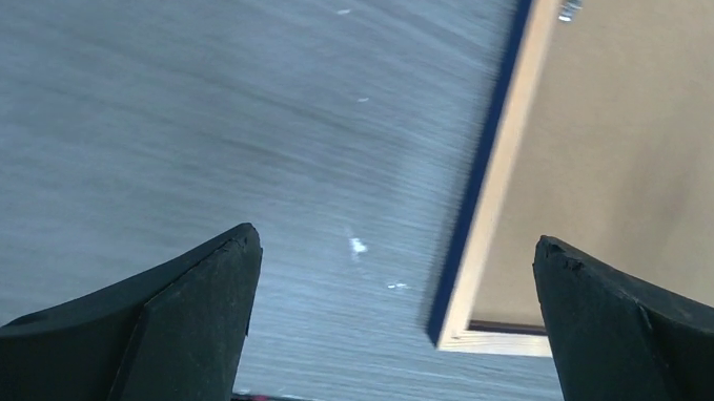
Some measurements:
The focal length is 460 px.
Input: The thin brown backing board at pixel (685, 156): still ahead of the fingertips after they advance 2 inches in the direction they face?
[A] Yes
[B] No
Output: A
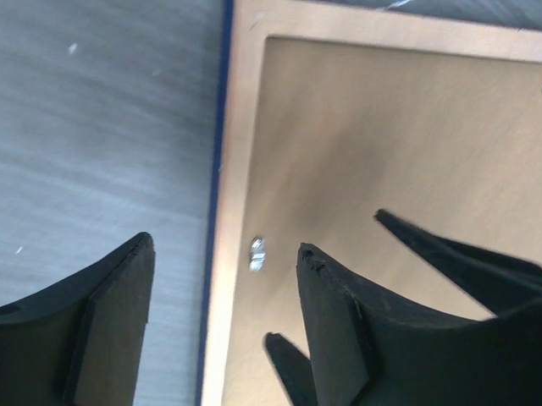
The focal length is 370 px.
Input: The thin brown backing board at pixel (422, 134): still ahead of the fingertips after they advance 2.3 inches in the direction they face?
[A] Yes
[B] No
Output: A
